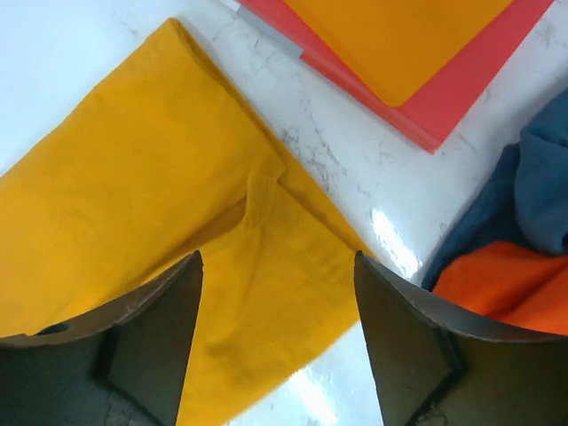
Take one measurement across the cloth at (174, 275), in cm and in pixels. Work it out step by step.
True span ~ 21.1 cm
Endpoints: (50, 134), (272, 387)
Span in pixels = sqrt((272 - 50)**2 + (387 - 134)**2) = 337 px
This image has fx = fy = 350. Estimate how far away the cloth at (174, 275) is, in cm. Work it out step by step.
Depth = focal length * true span / span in pixels = 350 * 21.1 / 337 = 21.9 cm
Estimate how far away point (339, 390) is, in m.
0.21
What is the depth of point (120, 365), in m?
0.07
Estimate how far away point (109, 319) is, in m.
0.08
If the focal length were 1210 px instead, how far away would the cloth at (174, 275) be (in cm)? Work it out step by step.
Depth = focal length * true span / span in pixels = 1210 * 21.1 / 337 = 75.8 cm
